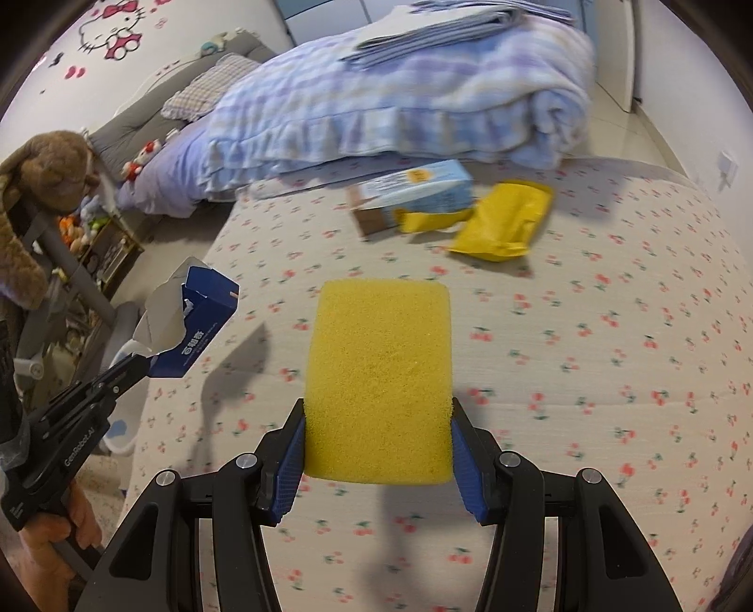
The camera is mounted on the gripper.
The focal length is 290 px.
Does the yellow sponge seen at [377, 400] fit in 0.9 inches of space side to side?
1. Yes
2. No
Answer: 2. No
